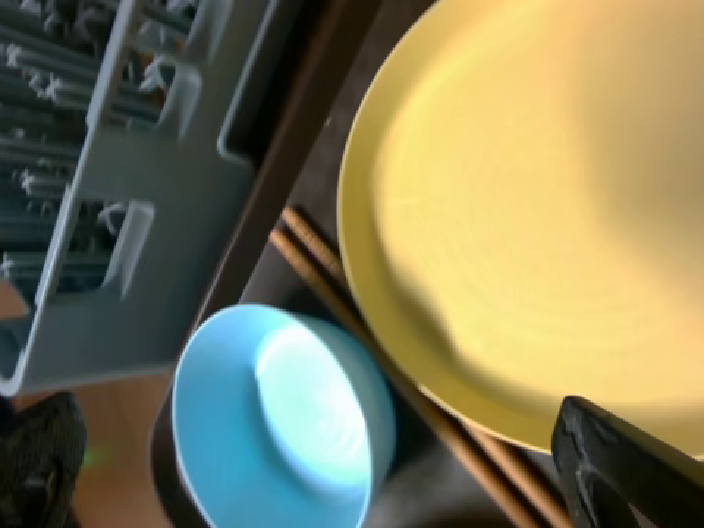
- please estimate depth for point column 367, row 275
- 22.0 cm, roughly.
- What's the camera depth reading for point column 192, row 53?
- 21.4 cm from the camera.
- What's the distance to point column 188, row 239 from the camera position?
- Close to 26.5 cm.
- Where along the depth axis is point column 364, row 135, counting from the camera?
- 21.7 cm, roughly.
